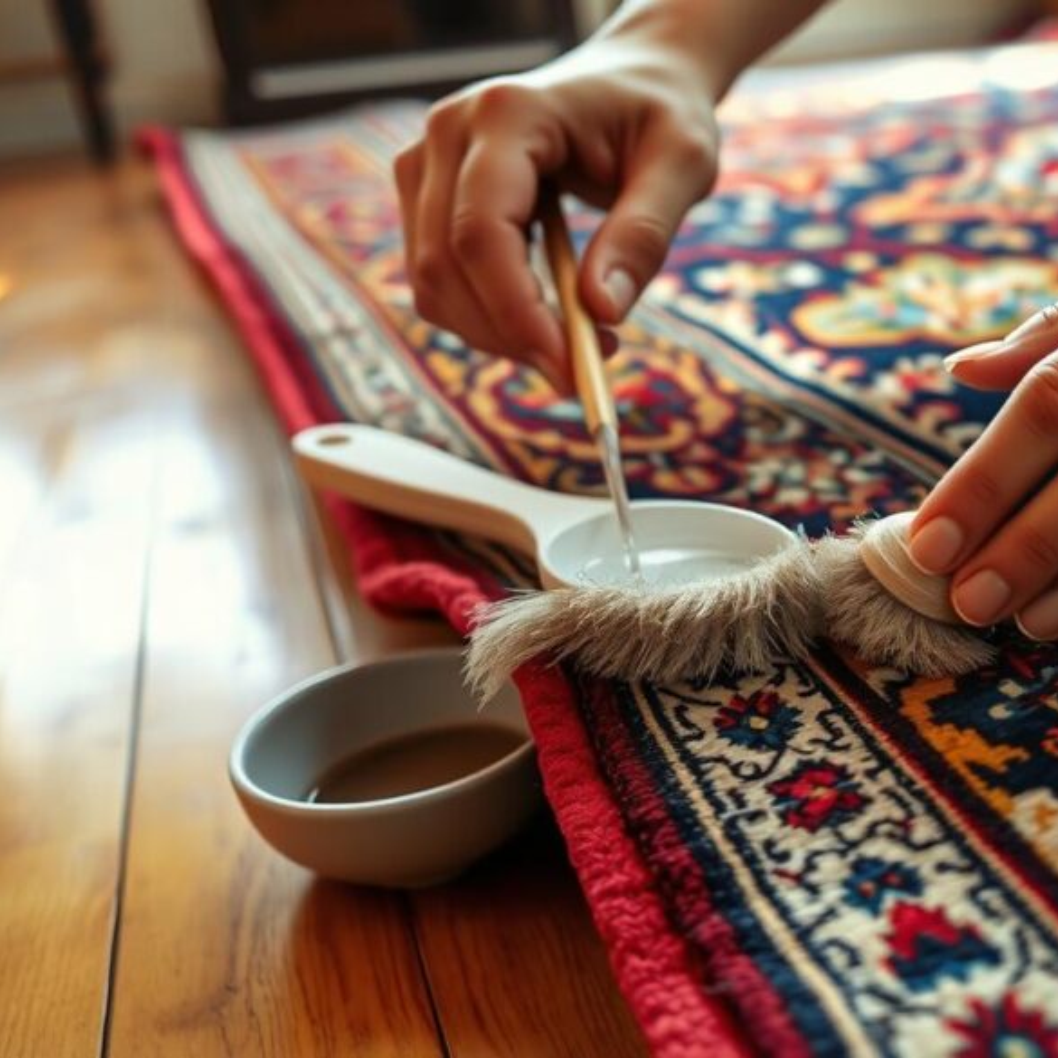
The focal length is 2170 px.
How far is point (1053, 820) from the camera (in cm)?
55.4
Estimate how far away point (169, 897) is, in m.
0.64
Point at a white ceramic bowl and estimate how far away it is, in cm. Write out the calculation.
Position in the image: (396, 820)
Endpoints: (230, 764), (536, 782)
Span in pixels = sqrt((536 - 230)^2 + (782 - 764)^2) = 307 px
Real span: about 8.8 cm
Depth = focal length * real span / span in pixels = 2170 * 8.8 / 307 = 62.2 cm
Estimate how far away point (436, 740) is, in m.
0.69
